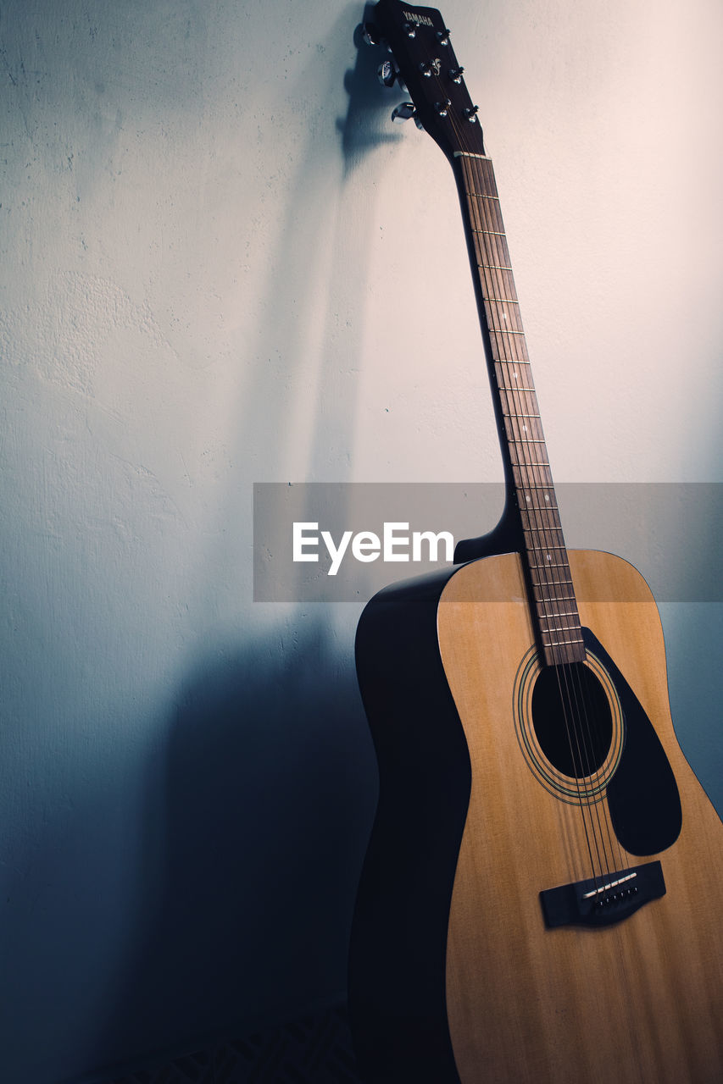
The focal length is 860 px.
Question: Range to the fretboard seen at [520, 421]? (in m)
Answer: 0.751

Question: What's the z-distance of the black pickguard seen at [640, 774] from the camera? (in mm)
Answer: 703

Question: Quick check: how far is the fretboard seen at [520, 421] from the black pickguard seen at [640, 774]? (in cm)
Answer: 31.4

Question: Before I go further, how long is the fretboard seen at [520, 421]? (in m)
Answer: 0.449

